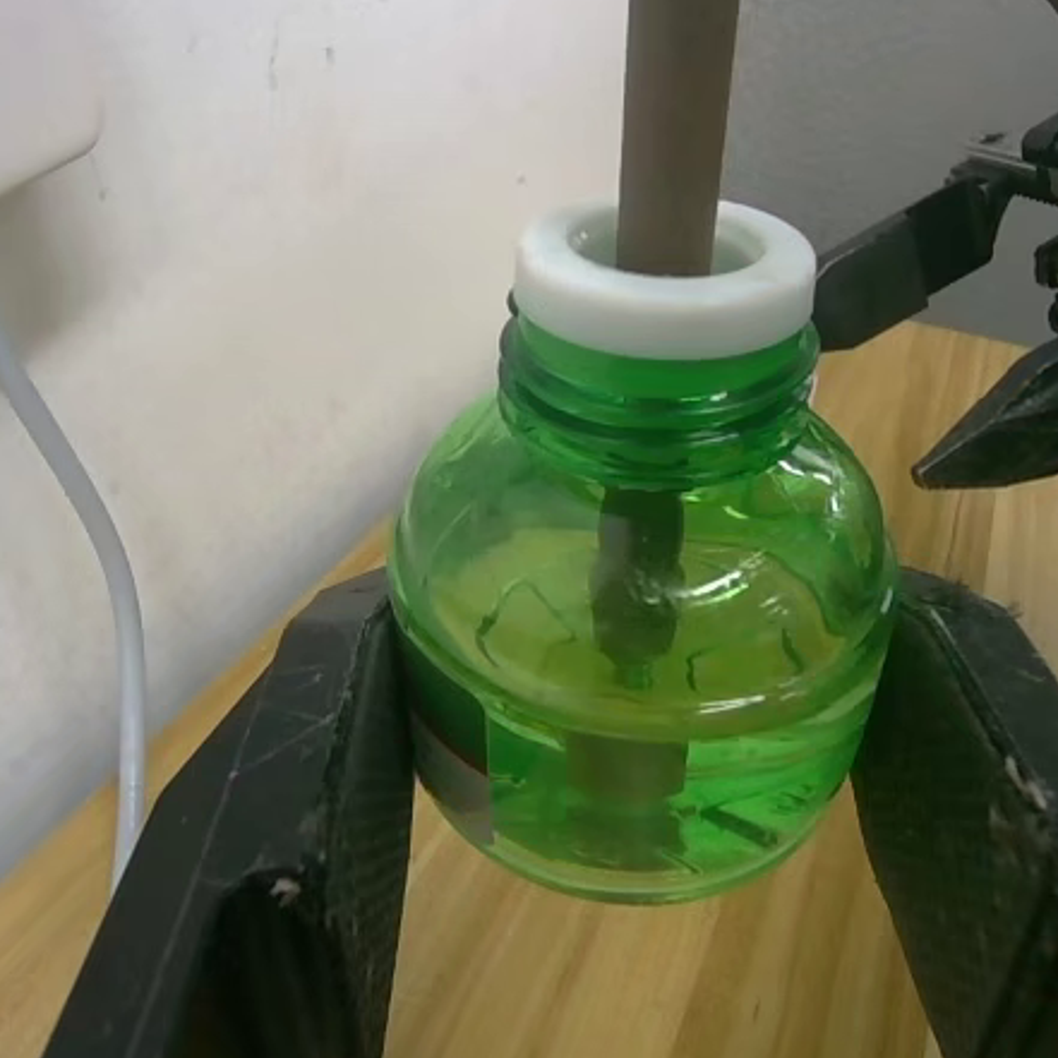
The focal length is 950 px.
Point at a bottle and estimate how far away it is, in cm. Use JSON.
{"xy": [639, 567], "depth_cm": 7.2}
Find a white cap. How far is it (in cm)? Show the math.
Pixel: (603, 308)
Opposite edges: (517, 280), (814, 280)
Size in pixels = 814 - 517 = 297 px
True size ≈ 2.1 cm
Distance from the camera = focal length · true size / size in pixels = 950 · 2.1 / 297 = 6.7 cm
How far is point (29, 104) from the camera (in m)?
0.197
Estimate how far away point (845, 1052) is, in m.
0.234
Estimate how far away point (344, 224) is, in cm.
35.5
